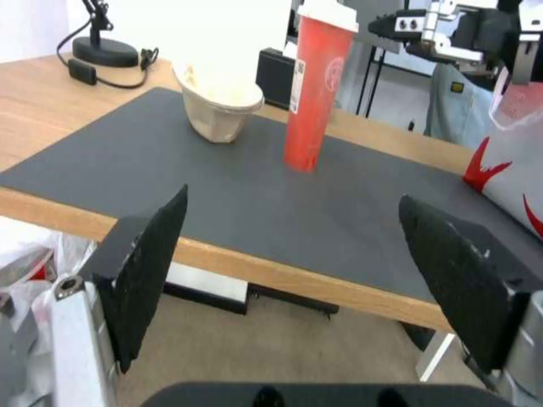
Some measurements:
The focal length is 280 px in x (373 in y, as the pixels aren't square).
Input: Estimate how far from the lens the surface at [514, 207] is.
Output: about 491 mm
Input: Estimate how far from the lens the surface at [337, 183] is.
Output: about 445 mm
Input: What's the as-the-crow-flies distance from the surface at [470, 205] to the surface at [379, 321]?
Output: about 1107 mm
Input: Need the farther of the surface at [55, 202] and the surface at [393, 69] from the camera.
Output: the surface at [393, 69]
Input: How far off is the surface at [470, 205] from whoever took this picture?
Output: about 510 mm
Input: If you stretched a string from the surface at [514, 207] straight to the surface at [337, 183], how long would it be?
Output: about 336 mm
